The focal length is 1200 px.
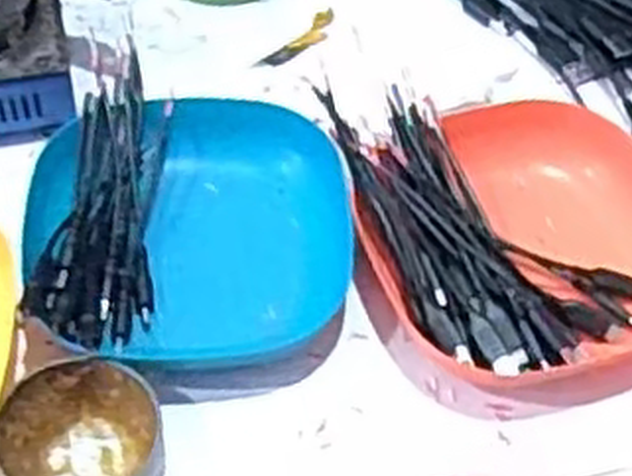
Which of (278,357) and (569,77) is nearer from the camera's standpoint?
(278,357)

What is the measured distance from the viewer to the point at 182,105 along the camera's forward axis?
21.95 inches

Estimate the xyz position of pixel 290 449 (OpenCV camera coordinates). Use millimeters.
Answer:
(-10, 84, 480)

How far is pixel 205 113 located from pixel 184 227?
5.8cm

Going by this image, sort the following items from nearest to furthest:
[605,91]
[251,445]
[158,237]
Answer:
[251,445], [158,237], [605,91]

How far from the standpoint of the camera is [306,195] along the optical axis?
0.55 metres

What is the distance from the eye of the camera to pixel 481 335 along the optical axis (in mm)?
489

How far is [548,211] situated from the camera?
55.2 centimetres

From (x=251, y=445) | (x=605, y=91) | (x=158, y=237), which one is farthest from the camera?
(x=605, y=91)

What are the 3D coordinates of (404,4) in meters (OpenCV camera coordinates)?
(0.047, -0.124, 0.638)

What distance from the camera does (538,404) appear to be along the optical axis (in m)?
0.49

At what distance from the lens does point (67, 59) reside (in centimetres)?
56.2

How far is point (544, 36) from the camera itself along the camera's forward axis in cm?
62.4

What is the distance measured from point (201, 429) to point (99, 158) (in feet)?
0.45

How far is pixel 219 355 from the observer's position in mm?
509

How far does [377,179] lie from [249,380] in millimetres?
103

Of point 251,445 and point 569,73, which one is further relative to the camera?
point 569,73

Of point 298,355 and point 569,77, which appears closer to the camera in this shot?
point 298,355

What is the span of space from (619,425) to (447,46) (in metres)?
0.22

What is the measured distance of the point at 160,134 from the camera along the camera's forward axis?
0.55 metres

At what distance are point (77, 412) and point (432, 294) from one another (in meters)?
0.15

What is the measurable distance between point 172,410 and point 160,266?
74mm

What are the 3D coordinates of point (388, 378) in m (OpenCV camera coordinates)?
(0.030, 0.058, 0.500)
